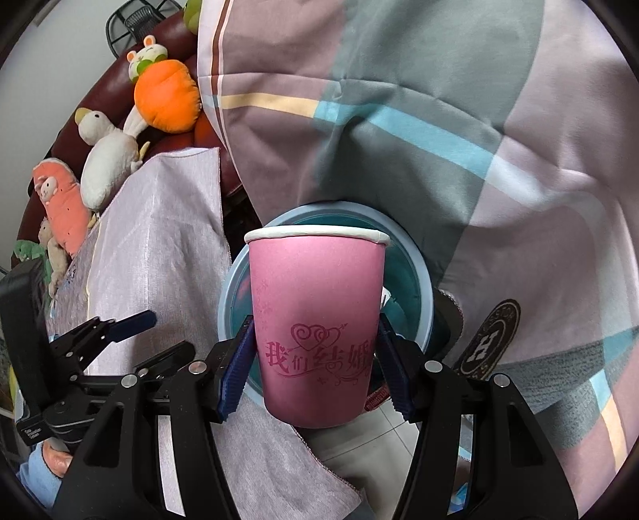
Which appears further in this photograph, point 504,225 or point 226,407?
point 504,225

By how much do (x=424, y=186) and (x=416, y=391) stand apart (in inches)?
4.22

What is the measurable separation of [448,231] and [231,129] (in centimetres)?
23.3

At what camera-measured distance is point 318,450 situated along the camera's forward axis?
0.502 meters

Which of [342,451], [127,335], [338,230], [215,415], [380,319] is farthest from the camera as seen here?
[342,451]

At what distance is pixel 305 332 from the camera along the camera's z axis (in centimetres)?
8.8

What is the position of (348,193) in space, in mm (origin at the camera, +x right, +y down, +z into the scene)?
(32, -64, 237)

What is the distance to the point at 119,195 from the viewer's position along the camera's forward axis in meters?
0.435

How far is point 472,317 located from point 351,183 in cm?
17.8

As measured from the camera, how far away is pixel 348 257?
88 mm

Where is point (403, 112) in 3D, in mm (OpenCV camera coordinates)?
(48, -80, 112)

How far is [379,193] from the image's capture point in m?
0.193

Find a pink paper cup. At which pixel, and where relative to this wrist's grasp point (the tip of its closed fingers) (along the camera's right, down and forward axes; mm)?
[316,312], offset (-1, -17, -42)

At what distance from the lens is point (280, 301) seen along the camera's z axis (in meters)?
0.090

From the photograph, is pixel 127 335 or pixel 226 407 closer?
pixel 226 407

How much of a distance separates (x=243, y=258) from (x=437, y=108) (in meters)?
0.255

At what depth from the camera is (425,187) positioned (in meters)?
0.126

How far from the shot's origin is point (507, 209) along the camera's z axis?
0.091 meters
